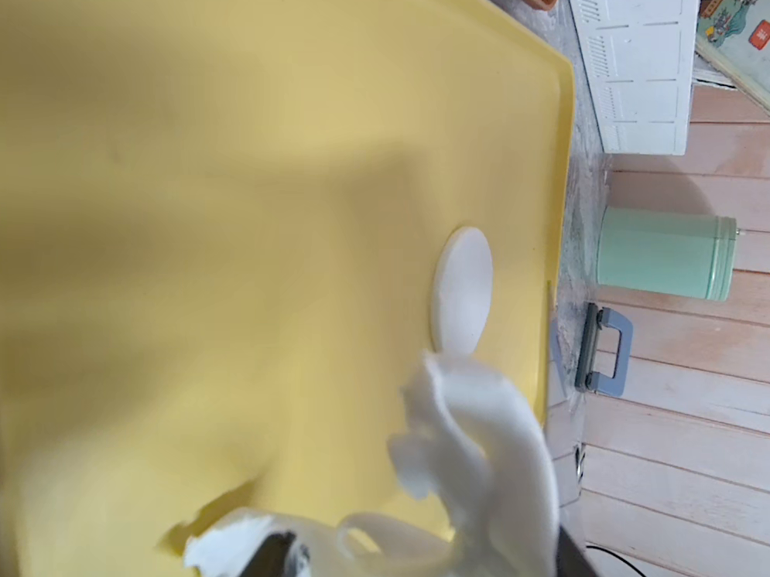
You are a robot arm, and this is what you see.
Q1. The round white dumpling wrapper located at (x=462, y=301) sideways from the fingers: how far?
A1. Right by 23 millimetres

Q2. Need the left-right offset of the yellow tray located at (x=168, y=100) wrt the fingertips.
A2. Left by 51 millimetres

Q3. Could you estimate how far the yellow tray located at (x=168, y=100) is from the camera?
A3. 108 millimetres

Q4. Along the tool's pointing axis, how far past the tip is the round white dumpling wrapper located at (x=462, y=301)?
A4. 156 millimetres

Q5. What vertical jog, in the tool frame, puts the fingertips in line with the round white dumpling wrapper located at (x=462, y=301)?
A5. Down by 47 millimetres

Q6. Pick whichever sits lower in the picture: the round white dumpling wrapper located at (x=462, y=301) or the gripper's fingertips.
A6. The gripper's fingertips

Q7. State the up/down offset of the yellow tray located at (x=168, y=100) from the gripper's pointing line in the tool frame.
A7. Up by 66 millimetres

